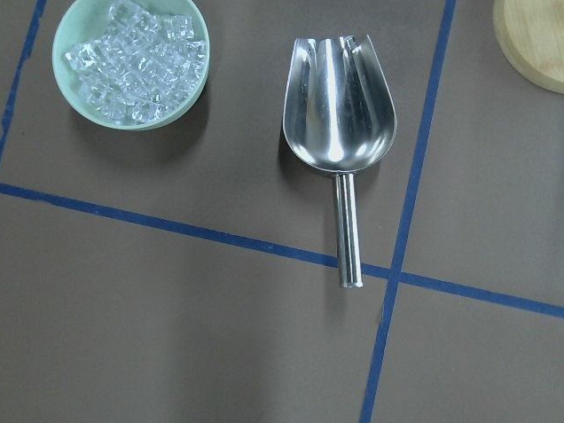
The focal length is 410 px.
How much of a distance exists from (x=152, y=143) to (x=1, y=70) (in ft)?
0.568

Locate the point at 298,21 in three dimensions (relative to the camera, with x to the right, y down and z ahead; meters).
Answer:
(0.016, -0.187, 0.402)

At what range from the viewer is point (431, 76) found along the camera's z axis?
0.394m

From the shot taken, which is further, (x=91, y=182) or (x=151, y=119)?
(x=91, y=182)

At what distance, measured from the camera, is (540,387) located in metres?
0.370

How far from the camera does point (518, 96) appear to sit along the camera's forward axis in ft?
1.281

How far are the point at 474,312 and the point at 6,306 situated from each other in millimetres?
439

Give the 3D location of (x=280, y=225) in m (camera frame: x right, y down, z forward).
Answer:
(-0.001, 0.013, 0.388)

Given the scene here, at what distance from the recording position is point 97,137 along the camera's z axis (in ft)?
1.311

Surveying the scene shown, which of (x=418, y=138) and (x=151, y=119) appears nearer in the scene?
(x=151, y=119)

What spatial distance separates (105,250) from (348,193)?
0.769 ft

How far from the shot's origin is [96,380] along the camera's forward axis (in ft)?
1.251

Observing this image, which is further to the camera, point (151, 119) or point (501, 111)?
point (501, 111)

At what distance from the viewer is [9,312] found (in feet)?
1.275

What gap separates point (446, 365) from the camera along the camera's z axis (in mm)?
373

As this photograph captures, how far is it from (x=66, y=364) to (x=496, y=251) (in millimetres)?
413

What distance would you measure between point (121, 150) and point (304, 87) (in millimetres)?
186

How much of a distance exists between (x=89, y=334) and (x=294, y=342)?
0.193 metres

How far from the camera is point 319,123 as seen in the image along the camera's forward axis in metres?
0.368

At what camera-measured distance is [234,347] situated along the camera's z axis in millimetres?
380

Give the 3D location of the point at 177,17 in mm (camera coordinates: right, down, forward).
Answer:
(-94, -175, 369)
